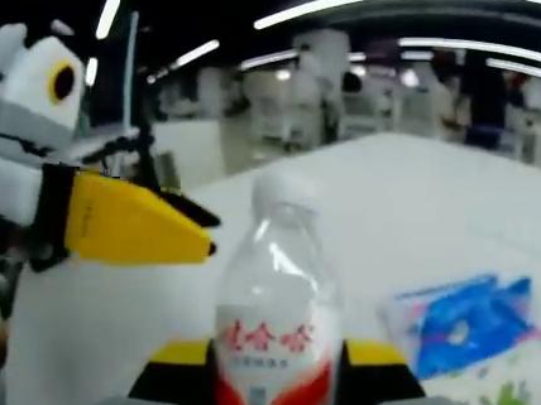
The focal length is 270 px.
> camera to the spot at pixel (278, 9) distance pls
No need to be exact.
11 feet
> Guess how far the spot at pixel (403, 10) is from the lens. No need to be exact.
10 feet
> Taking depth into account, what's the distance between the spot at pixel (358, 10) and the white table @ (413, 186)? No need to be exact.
14 feet
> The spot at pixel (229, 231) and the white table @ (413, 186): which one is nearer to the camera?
the spot at pixel (229, 231)
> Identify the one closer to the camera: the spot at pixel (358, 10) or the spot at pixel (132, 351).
the spot at pixel (132, 351)
